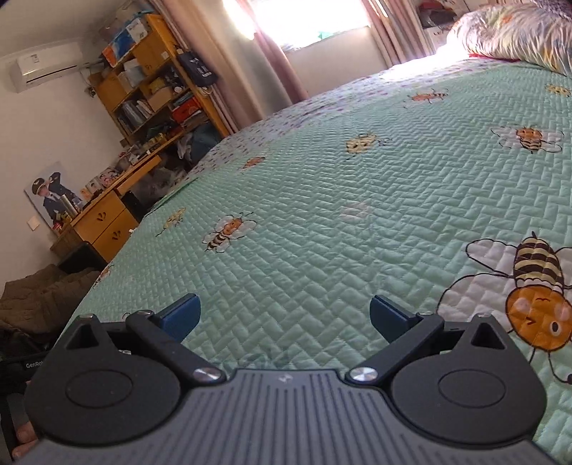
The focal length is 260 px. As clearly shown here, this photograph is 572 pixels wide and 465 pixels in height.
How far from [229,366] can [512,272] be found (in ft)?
0.937

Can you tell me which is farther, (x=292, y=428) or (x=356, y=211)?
(x=356, y=211)

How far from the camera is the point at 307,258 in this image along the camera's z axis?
0.328 meters

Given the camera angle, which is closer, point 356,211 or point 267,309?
point 267,309

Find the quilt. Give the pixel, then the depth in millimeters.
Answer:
(321,214), 395 millimeters

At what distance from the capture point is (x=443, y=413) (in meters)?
0.039

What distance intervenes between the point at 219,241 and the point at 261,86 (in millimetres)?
2099

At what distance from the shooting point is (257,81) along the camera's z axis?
209.2cm

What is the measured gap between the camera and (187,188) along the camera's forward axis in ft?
3.346

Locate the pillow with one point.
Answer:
(518, 32)

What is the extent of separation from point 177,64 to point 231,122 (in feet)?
2.501

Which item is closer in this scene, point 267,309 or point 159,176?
point 267,309

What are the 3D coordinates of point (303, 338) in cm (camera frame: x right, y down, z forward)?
(1.6, 9.9, 23.7)

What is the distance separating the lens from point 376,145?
496 mm

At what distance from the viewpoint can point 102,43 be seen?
188.6 cm

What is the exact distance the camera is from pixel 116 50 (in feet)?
5.502

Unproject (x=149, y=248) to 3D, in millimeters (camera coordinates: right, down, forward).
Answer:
(-383, 44, 676)

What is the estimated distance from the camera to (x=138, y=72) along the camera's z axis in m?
1.846

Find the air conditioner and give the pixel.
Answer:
(43, 68)

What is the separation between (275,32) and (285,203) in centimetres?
241.9
